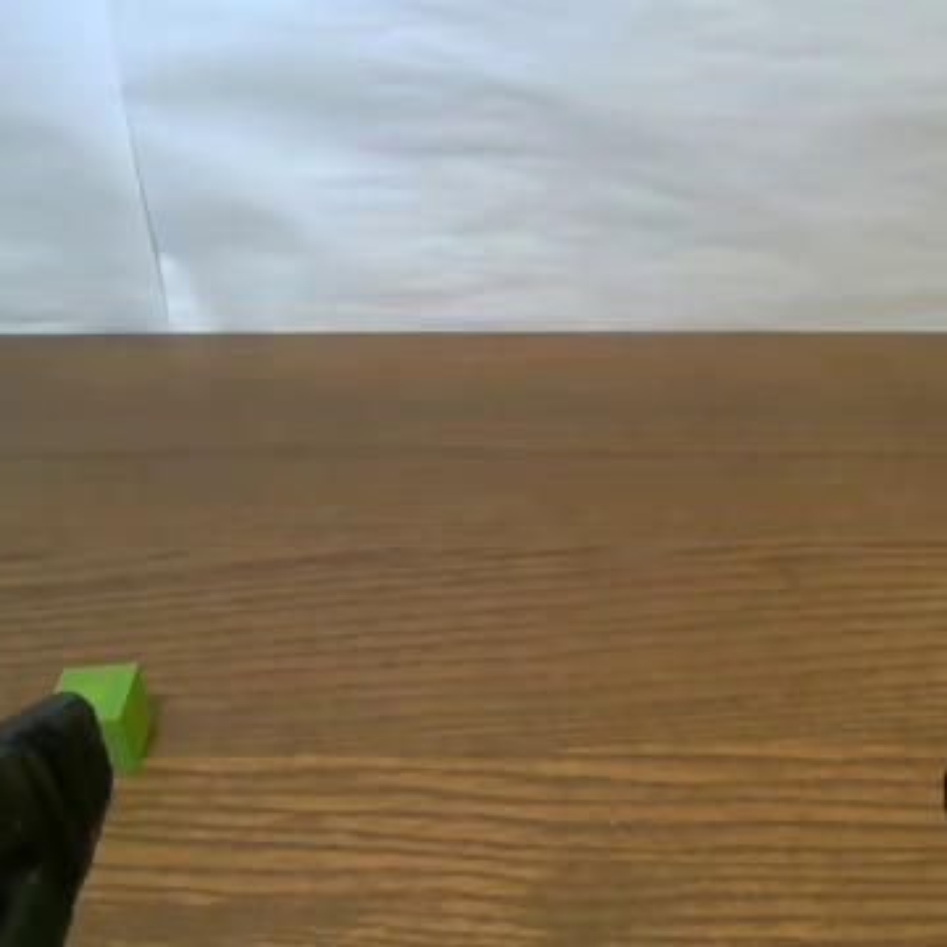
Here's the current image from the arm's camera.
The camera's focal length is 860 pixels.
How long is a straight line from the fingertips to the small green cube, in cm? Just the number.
25.2
